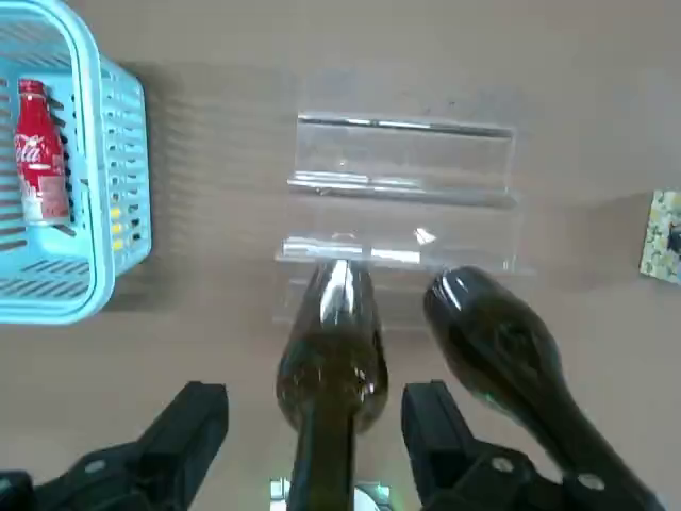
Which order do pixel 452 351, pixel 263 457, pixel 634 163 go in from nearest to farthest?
pixel 452 351 → pixel 634 163 → pixel 263 457

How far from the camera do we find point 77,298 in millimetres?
456

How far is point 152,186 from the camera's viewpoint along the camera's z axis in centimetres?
57.8

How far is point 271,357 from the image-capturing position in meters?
0.633

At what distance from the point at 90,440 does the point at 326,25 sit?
0.730 meters

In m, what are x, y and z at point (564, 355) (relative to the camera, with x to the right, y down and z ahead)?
(0.339, 0.146, 0.628)

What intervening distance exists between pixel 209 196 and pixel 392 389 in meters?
0.399

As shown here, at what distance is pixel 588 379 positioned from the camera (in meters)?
0.636

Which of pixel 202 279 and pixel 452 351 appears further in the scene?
pixel 202 279

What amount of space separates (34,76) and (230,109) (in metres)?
0.263

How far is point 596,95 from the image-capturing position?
546 mm

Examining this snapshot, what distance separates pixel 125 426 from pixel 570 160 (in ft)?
2.589

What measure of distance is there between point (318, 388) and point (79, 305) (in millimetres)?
336

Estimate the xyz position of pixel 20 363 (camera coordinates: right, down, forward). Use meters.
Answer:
(-0.506, 0.162, 0.639)

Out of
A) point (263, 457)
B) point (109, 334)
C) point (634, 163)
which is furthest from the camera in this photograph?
point (263, 457)

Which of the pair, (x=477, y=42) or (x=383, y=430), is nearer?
(x=477, y=42)

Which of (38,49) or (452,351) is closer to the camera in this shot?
(452,351)

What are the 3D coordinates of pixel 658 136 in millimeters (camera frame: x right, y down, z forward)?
(429, -168, 557)

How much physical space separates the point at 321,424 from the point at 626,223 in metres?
0.577

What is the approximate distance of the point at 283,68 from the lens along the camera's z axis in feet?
1.782

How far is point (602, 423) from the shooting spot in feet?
2.146

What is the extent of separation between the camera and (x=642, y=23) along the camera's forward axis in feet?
1.729

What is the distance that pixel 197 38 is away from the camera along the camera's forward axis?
0.536 m
